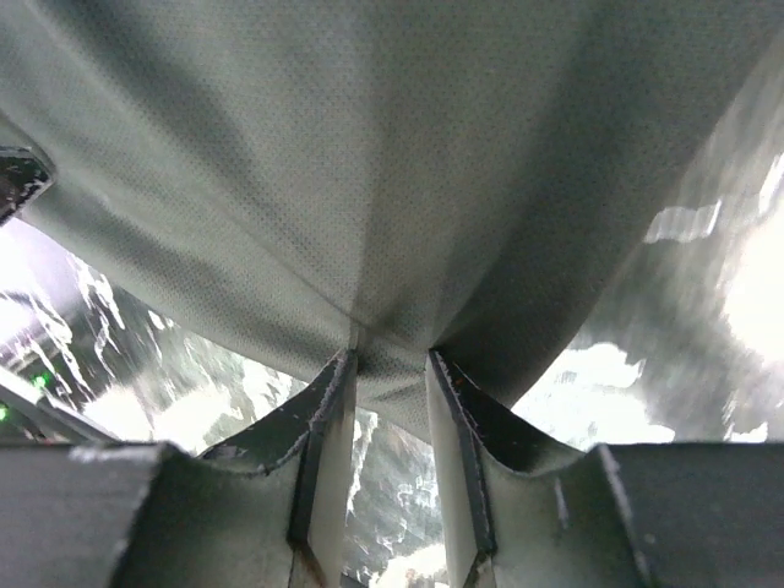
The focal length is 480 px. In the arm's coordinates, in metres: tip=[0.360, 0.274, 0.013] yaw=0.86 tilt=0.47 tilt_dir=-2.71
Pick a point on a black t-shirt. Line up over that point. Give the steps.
Black t-shirt: at (368, 159)
Going straight down, the gripper lands at: (391, 361)
Offset right in the picture ≈ -0.004 m
Offset up in the picture ≈ 0.066 m
Picture right, in the arm's axes = (cos(yaw), sin(yaw)) = (cos(0.86), sin(0.86)) = (0.652, 0.758)
Picture up, in the arm's axes = (-sin(yaw), cos(yaw)) = (-0.758, 0.652)
Move = offset right * picture right + offset up * picture up = -0.004 * (0.652, 0.758) + 0.066 * (-0.758, 0.652) = (-0.053, 0.040) m
New position = tip + move = (0.360, 0.274) + (-0.053, 0.040) = (0.307, 0.314) m
Distance to move = sqrt((-0.053)^2 + 0.040^2) = 0.066 m
Lined up already (within 0.02 m)? 0.066 >= 0.02, so no
